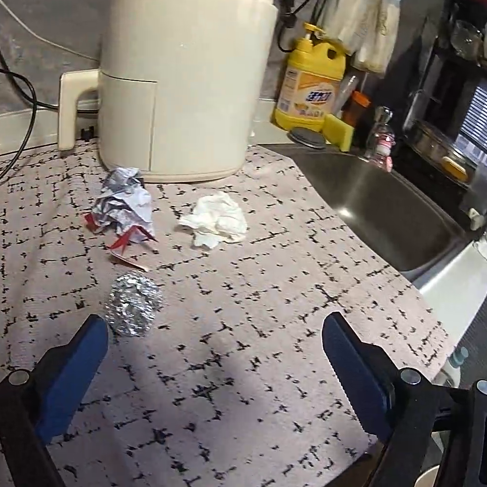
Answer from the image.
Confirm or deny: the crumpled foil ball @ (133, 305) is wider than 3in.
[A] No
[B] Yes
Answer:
A
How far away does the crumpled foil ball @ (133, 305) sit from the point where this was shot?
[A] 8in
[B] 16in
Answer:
A
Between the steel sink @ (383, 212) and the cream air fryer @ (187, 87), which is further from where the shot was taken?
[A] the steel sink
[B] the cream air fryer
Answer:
A
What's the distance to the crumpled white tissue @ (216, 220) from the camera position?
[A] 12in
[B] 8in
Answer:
A
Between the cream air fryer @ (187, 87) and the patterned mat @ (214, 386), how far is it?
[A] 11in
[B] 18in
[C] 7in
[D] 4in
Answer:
A
